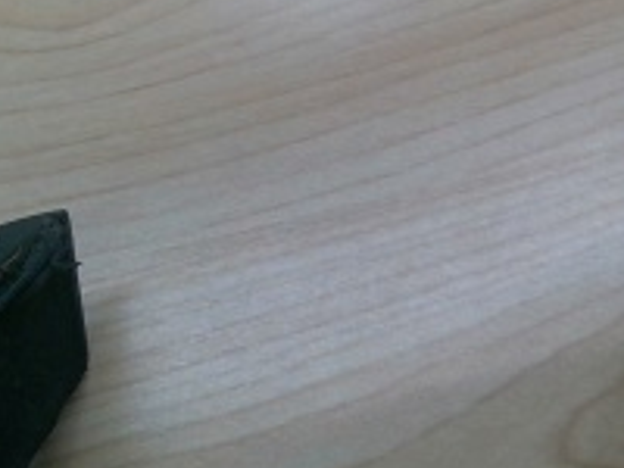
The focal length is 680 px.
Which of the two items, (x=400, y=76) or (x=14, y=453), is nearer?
(x=14, y=453)

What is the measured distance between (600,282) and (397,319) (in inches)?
1.28

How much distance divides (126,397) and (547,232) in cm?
6.9

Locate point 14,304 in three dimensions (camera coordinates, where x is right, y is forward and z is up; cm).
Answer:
(-3.0, 7.1, -0.7)

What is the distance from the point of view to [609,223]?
10.7 cm

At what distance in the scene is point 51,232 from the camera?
0.255 feet

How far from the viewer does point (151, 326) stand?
101 mm

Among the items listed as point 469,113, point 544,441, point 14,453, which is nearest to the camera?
point 14,453

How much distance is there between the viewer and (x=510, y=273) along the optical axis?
0.104 meters

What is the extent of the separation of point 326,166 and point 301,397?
38 mm

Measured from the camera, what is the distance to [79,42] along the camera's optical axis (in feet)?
0.401

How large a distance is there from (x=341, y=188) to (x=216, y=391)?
3.7cm

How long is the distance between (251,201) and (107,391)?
0.035m

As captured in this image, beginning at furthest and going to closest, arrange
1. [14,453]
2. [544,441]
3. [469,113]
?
[469,113] > [544,441] > [14,453]

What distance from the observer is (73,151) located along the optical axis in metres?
0.113

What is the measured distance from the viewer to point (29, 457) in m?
0.074

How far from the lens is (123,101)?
117 mm

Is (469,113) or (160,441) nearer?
(160,441)

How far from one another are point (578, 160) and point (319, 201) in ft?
0.146

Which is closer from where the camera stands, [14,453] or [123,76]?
[14,453]

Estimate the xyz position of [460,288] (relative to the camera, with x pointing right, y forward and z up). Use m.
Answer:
(0.023, 0.103, -0.008)

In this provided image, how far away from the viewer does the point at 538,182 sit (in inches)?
4.36

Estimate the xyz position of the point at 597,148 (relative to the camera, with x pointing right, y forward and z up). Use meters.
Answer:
(0.049, 0.114, 0.015)
